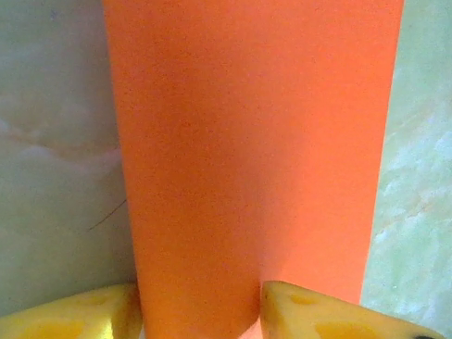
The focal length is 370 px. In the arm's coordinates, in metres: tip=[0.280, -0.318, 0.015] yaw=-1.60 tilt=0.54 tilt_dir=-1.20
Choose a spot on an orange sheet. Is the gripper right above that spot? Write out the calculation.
Orange sheet: at (253, 47)
Where the gripper would land: (196, 276)
Error right in the picture ≈ 0.011 m
Error up in the picture ≈ 0.057 m
Picture right, in the arm's axes = (cos(yaw), sin(yaw)) = (cos(-1.60), sin(-1.60)) = (-0.029, -1.000)
Picture up, in the arm's axes = (-sin(yaw), cos(yaw)) = (1.000, -0.029)
Move = error right × picture right + error up × picture up = 0.011 × (-0.029, -1.000) + 0.057 × (1.000, -0.029) = (0.057, -0.013) m
Target = tip + move = (0.280, -0.318) + (0.057, -0.013) = (0.337, -0.331) m
Length of the move = √(0.057² + (-0.013)²) = 0.058 m
Lined up (within 0.02 m)? 0.058 ≥ 0.02, so no
